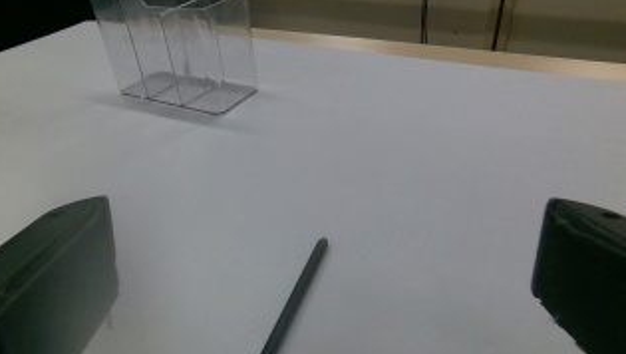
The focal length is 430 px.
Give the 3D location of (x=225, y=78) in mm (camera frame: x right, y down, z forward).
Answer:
(-70, -78, 341)

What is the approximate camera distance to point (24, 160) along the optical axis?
309mm

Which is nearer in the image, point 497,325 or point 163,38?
point 497,325

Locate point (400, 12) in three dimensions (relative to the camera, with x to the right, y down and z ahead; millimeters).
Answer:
(289, -546, 1464)

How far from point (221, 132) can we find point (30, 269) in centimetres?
27.1

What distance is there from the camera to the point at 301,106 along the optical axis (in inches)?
13.98

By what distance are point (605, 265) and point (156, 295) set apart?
7.11 inches

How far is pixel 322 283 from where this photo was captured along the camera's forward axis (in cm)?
20.1

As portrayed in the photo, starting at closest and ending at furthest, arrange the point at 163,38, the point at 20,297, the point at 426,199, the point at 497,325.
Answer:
the point at 20,297 < the point at 497,325 < the point at 426,199 < the point at 163,38

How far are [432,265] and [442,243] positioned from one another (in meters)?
0.017

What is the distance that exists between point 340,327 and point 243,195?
0.108m

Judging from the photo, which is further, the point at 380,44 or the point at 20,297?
the point at 380,44

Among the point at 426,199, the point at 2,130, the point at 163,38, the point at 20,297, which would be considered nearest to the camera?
the point at 20,297

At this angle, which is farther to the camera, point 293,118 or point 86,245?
point 293,118

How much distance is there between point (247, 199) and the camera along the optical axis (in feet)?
0.843

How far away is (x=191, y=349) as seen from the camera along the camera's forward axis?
0.175 m

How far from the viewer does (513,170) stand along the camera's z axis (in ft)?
0.877

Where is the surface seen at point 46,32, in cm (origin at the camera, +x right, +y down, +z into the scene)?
(-55.5, -30.1, 86.2)

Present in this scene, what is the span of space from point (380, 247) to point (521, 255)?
0.065 meters

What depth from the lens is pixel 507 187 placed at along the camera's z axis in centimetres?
25.3

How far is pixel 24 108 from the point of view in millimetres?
386

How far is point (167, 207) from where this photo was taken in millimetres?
253

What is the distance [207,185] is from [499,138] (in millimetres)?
196
